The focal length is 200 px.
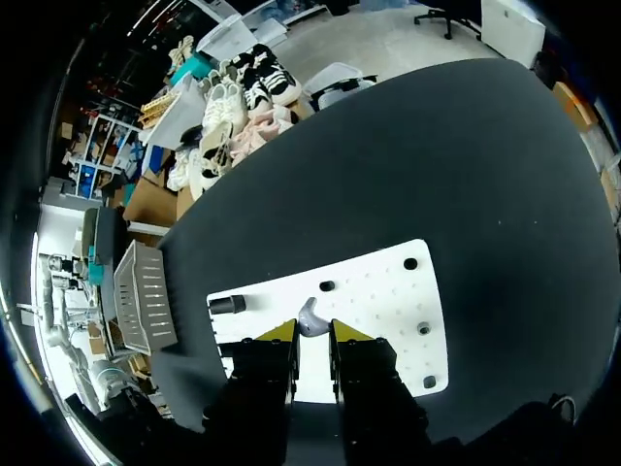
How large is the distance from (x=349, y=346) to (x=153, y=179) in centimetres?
201.5

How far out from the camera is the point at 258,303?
23.3cm

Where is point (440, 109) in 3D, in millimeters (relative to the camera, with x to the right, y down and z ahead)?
(144, -155, 165)

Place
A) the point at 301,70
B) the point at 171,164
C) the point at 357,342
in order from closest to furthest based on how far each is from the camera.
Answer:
the point at 357,342 < the point at 301,70 < the point at 171,164

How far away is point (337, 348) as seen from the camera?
0.097 meters

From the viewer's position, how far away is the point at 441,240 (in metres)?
0.163

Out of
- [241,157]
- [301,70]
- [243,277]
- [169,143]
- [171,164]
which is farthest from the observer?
[171,164]

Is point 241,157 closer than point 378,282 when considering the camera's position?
No

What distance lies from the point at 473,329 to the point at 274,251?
234mm

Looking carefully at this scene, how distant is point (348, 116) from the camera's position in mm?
213

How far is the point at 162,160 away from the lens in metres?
1.418

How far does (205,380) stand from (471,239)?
464 mm

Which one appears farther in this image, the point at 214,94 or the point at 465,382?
the point at 214,94

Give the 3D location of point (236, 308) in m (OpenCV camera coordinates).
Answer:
(-0.091, 0.075, 0.217)

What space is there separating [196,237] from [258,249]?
151 millimetres

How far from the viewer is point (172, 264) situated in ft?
1.150

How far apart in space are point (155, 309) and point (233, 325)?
0.752 ft

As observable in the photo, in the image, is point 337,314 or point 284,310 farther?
point 284,310

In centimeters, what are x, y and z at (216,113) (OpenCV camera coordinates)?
(-38.0, -50.8, 61.1)

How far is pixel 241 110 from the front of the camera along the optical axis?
24.55 inches

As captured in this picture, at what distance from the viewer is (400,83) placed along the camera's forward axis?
0.610 ft

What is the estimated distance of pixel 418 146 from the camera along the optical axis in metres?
0.176

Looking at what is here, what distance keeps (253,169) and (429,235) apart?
9.30 inches
